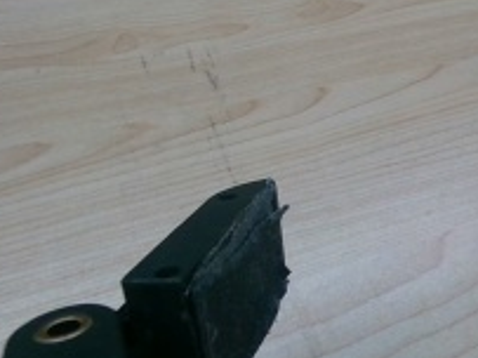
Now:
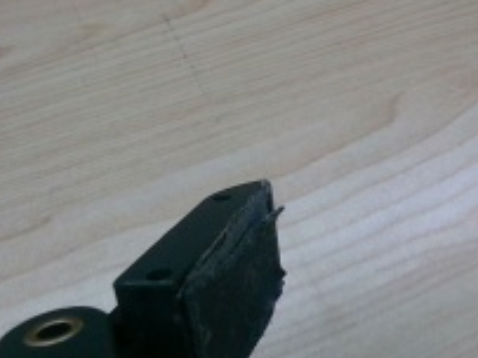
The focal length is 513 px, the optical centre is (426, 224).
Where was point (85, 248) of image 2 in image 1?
out of view
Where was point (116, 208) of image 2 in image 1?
hidden
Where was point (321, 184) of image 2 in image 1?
[362, 335]
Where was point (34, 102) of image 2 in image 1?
[68, 211]
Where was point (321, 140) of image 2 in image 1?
[364, 281]
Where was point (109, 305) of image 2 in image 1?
out of view
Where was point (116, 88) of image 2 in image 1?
[155, 201]
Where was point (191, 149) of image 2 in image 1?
hidden
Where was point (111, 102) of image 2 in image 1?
[149, 217]
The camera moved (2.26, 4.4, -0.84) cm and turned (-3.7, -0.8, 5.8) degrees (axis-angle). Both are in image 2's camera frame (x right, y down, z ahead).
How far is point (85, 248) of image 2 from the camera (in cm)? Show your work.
Match in image 1: out of view, so can't triangulate
Estimated depth ≈ 16.7 cm
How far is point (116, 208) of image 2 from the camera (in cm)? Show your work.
Match in image 1: hidden, so can't triangulate
Estimated depth ≈ 17.6 cm
